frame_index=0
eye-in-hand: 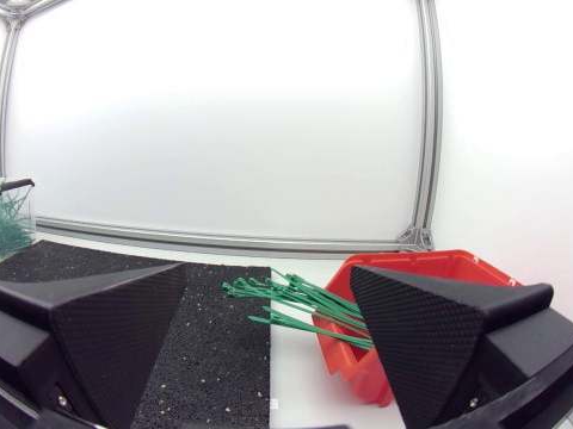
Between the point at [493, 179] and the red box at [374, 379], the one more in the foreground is the red box at [374, 379].
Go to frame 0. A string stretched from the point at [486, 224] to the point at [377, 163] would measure 30.0 cm.
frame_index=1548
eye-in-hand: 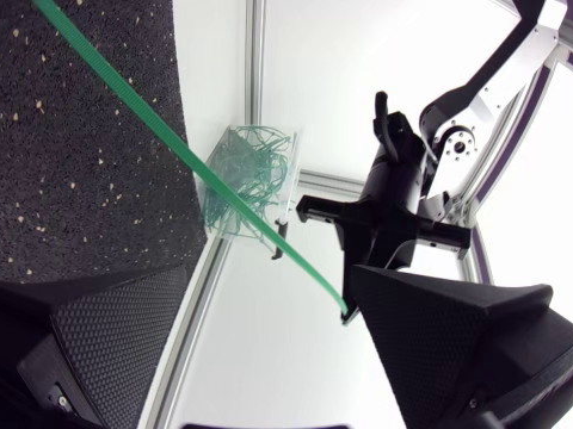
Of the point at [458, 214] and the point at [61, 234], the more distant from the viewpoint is the point at [458, 214].
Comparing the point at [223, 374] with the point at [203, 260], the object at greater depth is the point at [203, 260].
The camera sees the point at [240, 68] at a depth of 57.5 cm.
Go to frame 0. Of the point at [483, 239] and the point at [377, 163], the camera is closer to the point at [483, 239].
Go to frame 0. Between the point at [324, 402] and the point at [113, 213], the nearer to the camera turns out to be the point at [324, 402].
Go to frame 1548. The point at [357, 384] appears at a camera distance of 51.2 cm.
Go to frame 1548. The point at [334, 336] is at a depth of 58.8 cm.
